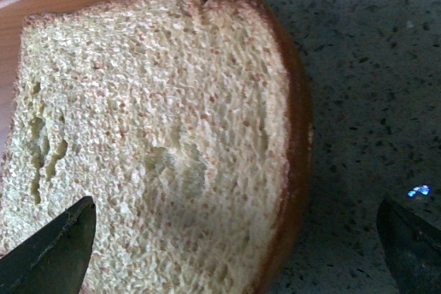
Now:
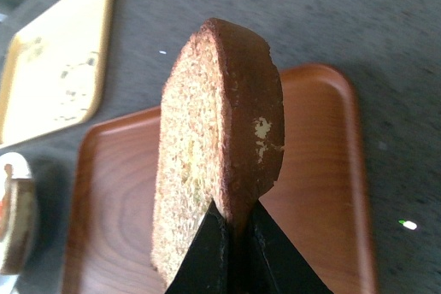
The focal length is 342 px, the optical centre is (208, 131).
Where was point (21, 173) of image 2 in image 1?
out of view
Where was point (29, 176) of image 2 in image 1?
out of view
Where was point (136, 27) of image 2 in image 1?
out of view
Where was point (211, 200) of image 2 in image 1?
moved
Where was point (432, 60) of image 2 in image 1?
out of view
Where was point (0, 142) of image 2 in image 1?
out of view
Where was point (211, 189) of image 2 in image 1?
moved
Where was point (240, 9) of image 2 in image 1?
out of view
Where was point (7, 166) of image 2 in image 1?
out of view
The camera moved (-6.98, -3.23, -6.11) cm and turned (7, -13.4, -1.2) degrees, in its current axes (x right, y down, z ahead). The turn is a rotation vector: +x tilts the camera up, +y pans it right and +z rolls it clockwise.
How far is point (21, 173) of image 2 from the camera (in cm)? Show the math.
Same point in image 1: out of view, so can't triangulate
Depth by eye ~ 41.3 cm
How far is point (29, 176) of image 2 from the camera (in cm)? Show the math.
Same point in image 1: out of view, so can't triangulate
Depth by eye ~ 40.9 cm
